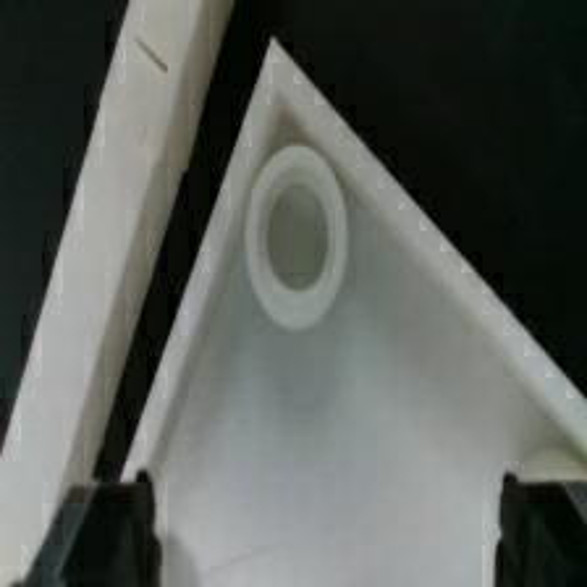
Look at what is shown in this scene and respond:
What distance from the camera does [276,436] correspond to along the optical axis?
16.5 cm

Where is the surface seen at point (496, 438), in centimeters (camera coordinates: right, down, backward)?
(7.8, 3.3, -16.3)

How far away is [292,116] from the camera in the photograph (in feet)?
0.456

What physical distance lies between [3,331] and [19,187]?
1.33 inches

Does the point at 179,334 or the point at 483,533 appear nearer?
the point at 179,334

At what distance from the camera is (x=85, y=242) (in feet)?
0.453

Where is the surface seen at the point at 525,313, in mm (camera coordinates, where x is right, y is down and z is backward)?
(89, 5, -162)

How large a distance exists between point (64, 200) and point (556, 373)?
18.3 centimetres

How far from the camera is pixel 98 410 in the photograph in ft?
0.512

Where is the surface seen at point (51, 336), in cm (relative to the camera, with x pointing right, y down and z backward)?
(-8.3, 0.9, -14.0)

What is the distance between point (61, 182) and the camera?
0.165 metres

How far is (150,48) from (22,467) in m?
0.092

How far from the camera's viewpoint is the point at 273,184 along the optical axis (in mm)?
138

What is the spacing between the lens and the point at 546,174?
0.523 ft

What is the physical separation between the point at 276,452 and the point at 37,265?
10.5cm

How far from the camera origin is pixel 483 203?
161mm

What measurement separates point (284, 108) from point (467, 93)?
7.3 cm

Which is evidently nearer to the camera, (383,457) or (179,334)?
(179,334)

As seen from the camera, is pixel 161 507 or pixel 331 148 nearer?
pixel 331 148

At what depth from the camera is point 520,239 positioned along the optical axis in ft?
0.528

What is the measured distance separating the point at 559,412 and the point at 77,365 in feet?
0.525
